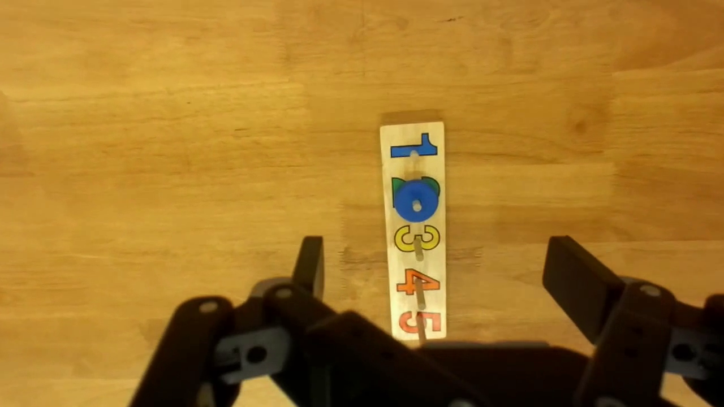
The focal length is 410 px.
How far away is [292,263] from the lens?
0.40 meters

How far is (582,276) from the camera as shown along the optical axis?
0.14 meters

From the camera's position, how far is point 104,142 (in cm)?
37.2

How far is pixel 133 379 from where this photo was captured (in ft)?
1.51

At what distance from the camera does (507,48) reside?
33.3 centimetres

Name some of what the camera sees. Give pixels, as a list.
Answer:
- round blue ring (409, 198)

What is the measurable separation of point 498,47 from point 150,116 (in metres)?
0.30

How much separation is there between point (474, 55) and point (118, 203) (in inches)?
13.62

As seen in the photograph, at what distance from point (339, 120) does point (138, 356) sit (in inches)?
13.30

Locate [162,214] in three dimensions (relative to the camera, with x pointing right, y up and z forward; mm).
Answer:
(-189, -9, 393)

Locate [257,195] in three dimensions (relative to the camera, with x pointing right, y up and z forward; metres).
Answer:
(-0.097, 0.009, 0.383)

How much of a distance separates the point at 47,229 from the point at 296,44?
0.992ft

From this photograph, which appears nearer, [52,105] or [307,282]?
[307,282]

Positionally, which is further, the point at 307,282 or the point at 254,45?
the point at 254,45

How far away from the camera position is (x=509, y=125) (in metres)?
0.35

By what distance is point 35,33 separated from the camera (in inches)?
13.54

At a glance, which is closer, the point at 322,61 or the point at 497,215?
the point at 322,61

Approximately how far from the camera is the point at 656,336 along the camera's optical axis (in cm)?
9.0
